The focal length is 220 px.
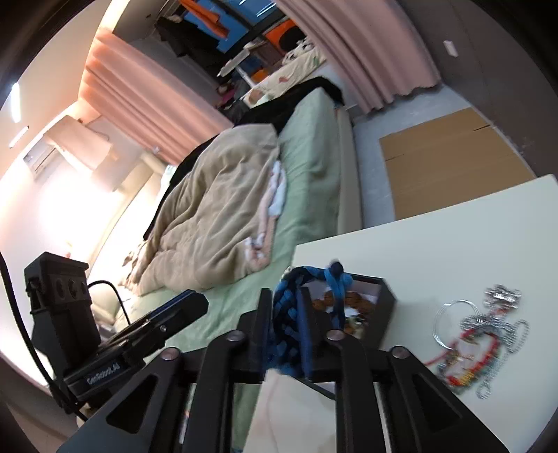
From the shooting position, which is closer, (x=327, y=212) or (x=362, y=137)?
(x=327, y=212)

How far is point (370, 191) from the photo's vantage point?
0.944 metres

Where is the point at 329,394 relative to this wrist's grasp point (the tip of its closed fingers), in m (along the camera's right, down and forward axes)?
(0.039, 0.094, 0.015)

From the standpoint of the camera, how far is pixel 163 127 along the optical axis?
1689 mm

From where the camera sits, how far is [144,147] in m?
1.905

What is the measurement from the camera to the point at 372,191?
93.3cm

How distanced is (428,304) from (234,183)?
532mm

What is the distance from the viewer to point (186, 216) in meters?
0.761

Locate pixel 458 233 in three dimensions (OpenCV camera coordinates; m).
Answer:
(0.202, -0.008, 0.185)

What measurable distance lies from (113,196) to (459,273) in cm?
249.1

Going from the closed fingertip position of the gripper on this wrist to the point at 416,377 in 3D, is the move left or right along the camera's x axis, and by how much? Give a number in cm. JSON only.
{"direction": "right", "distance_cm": 4.8}

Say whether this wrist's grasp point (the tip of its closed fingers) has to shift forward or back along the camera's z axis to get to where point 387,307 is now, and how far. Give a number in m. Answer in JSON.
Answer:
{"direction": "forward", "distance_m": 0.054}

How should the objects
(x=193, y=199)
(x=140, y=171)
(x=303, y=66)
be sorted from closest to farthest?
(x=193, y=199) → (x=303, y=66) → (x=140, y=171)

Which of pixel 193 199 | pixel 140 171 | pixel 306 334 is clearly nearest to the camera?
pixel 306 334

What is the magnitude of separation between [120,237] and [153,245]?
1.260 m

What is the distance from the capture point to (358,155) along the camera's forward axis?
1.153m

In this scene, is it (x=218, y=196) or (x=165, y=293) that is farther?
(x=165, y=293)

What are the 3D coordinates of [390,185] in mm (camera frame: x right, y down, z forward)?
(493, -247, 870)

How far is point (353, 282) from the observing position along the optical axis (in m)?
0.206

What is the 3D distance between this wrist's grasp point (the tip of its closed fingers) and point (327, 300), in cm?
13.3

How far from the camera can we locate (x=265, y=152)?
0.627 metres

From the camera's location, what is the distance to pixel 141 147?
1.956 m

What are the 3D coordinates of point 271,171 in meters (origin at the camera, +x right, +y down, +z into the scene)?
(-0.028, -0.191, 0.576)

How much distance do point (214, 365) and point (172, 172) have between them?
1.308 meters

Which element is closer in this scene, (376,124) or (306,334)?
(306,334)

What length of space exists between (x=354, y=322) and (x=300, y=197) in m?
0.326

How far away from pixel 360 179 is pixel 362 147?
12.06 inches
